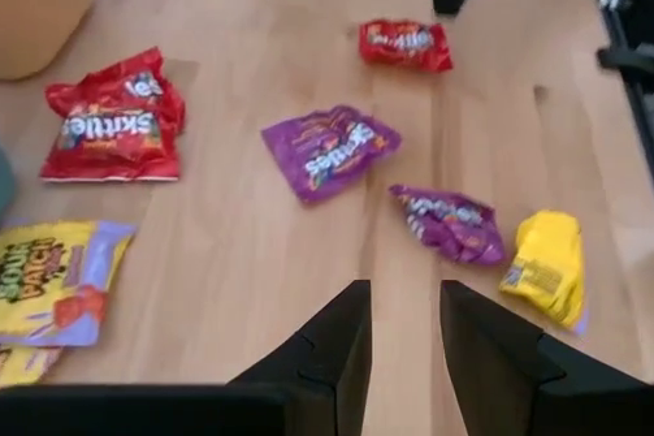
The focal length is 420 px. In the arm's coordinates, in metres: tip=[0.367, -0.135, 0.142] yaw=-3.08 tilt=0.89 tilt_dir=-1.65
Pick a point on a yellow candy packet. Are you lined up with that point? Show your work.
Yellow candy packet: at (545, 275)
Spot straight below the gripper: (350, 393)
Offset right in the image ≈ 0.115 m
Offset up in the image ≈ 0.066 m
Image right, in the arm's axes = (cos(yaw), sin(yaw)) = (cos(-3.08), sin(-3.08)) = (-0.998, -0.062)
Image up, in the arm's axes = (-sin(yaw), cos(yaw)) = (0.062, -0.998)
Move = offset right × image right + offset up × image up = 0.115 × (-0.998, -0.062) + 0.066 × (0.062, -0.998) = (-0.111, -0.073) m
New position = tip + move = (0.367, -0.135) + (-0.111, -0.073) = (0.256, -0.208) m
Length of the move = √((-0.111)² + (-0.073)²) = 0.133 m
Lined up (within 0.02 m)? 0.133 ≥ 0.02, so no
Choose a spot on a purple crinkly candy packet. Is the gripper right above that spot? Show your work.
Purple crinkly candy packet: at (328, 143)
Spot straight below the gripper: (350, 393)
Offset right in the image ≈ -0.022 m
Offset up in the image ≈ 0.165 m
Image right, in the arm's axes = (cos(yaw), sin(yaw)) = (cos(-3.08), sin(-3.08)) = (-0.998, -0.062)
Image up, in the arm's axes = (-sin(yaw), cos(yaw)) = (0.062, -0.998)
Move = offset right × image right + offset up × image up = -0.022 × (-0.998, -0.062) + 0.165 × (0.062, -0.998) = (0.032, -0.163) m
New position = tip + move = (0.367, -0.135) + (0.032, -0.163) = (0.399, -0.298) m
Length of the move = √(0.032² + (-0.163)²) = 0.166 m
Lined up (within 0.02 m)? 0.166 ≥ 0.02, so no
